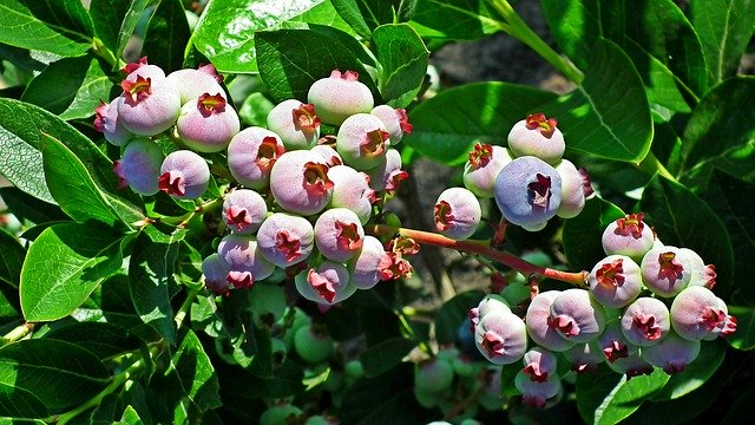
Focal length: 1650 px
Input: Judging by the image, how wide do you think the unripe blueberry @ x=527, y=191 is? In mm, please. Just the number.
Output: 12
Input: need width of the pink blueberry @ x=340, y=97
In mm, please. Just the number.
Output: 12
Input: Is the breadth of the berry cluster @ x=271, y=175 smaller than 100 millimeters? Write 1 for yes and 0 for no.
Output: 1
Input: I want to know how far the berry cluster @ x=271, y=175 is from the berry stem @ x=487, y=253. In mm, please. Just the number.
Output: 46
